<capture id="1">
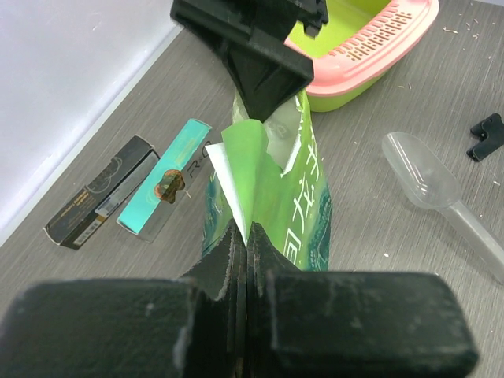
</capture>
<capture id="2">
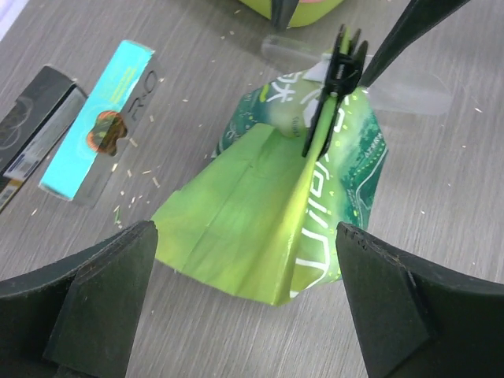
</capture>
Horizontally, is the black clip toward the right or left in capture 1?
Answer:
right
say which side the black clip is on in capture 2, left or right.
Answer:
right
